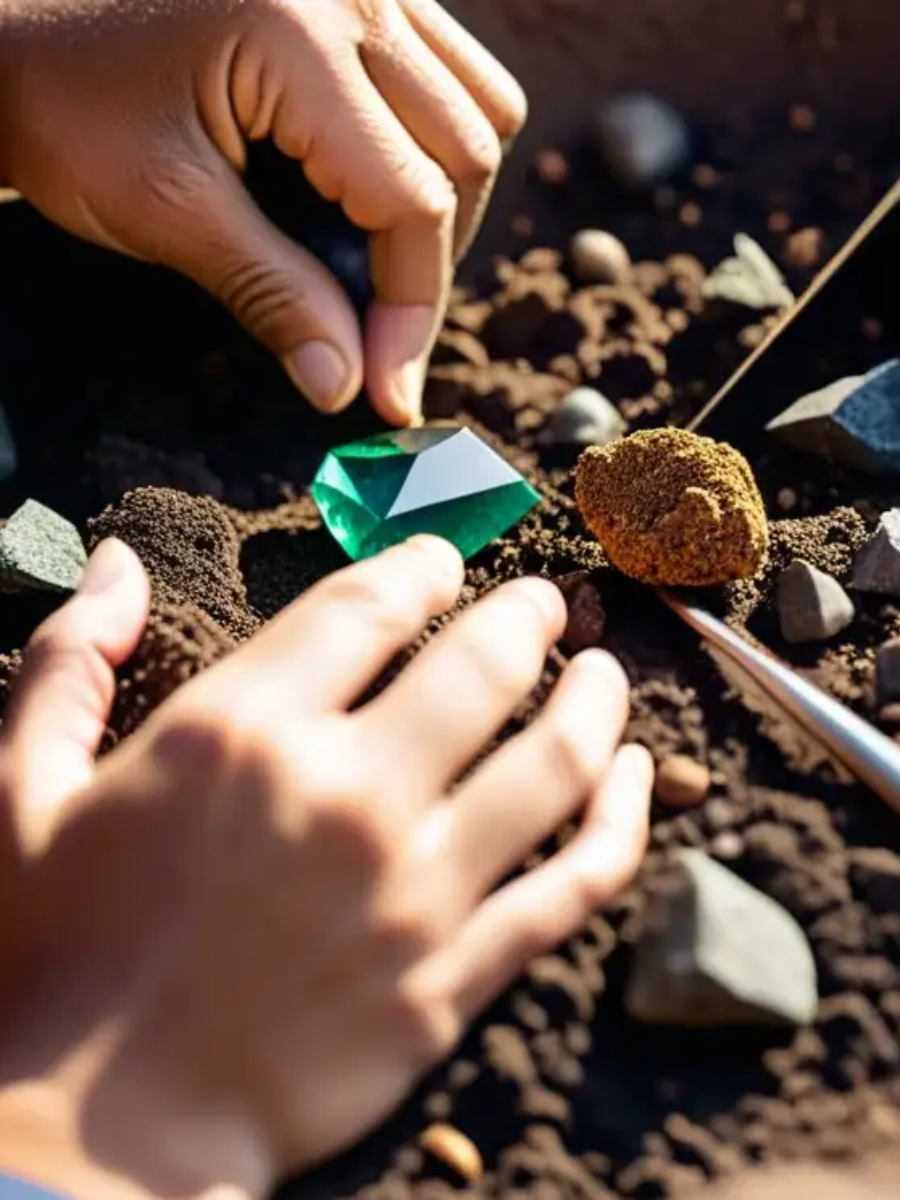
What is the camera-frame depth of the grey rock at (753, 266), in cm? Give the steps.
Opposite edges: (700, 292), (792, 292)
Physical size parallel to the image plane ≈ 2.8 cm
Size in the image = 792 − 700 = 92 px
Focal length ≈ 2090 px
Distance = focal length × physical size ÷ size in the image = 2090 × 2.8 ÷ 92 = 63.6 cm
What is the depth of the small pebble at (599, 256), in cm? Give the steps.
Opposite edges: (569, 256), (629, 256)
Physical size parallel to the image plane ≈ 1.9 cm
Size in the image = 629 − 569 = 60 px
Distance = focal length × physical size ÷ size in the image = 2090 × 1.9 ÷ 60 = 66.2 cm
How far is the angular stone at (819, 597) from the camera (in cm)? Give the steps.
Opposite edges: (803, 560), (803, 644)
Physical size parallel to the image plane ≈ 2.1 cm
Size in the image = 644 − 560 = 84 px
Distance = focal length × physical size ÷ size in the image = 2090 × 2.1 ÷ 84 = 52.2 cm
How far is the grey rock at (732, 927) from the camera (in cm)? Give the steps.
Opposite edges: (626, 978), (817, 978)
Physical size parallel to the image plane ≈ 4.1 cm
Size in the image = 817 − 626 = 191 px
Distance = focal length × physical size ÷ size in the image = 2090 × 4.1 ÷ 191 = 44.9 cm
